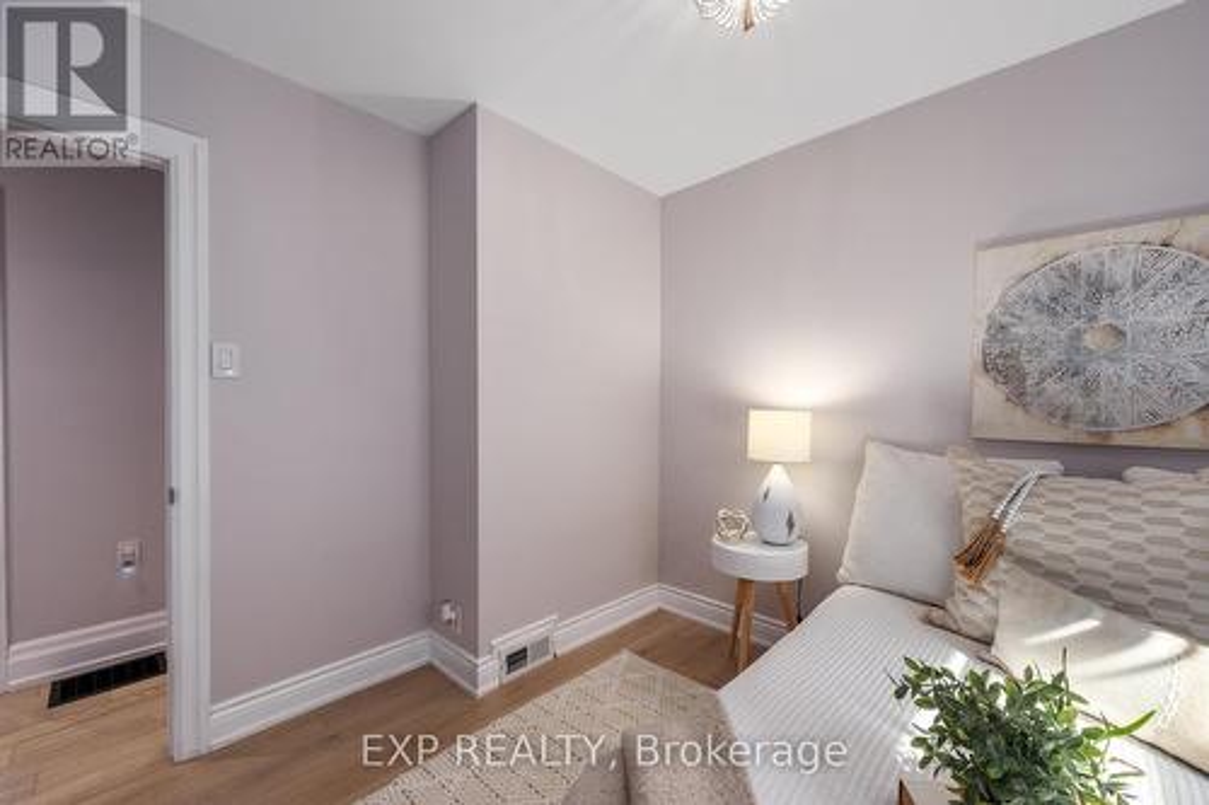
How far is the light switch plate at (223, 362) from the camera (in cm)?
170.5
